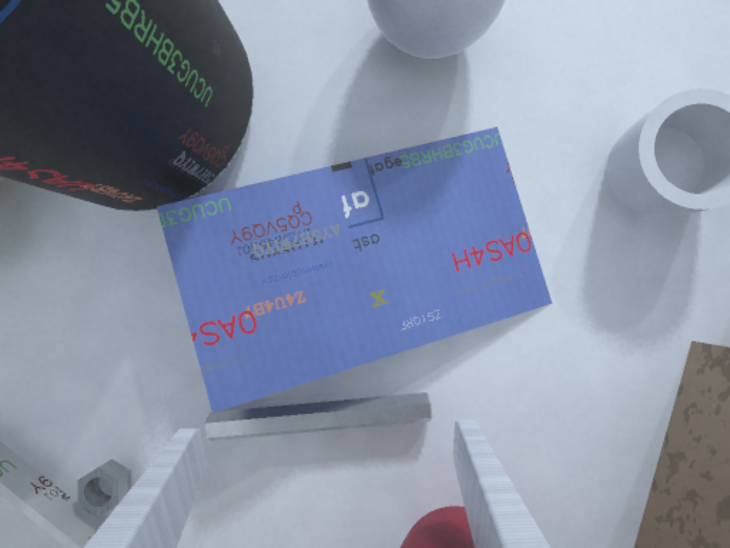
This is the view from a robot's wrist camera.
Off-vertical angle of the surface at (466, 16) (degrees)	25 deg
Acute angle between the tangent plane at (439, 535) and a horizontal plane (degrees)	78 deg
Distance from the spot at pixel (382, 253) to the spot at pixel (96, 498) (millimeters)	118 mm
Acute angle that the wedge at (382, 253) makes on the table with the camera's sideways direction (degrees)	16 deg
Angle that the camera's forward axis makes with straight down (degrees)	3 deg
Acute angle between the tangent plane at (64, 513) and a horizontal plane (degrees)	90 deg
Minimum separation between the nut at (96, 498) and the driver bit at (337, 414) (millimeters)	30 mm
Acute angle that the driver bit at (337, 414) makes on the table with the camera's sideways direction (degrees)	6 deg
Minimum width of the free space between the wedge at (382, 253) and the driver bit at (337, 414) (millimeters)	4 mm
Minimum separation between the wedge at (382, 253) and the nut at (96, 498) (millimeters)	43 mm
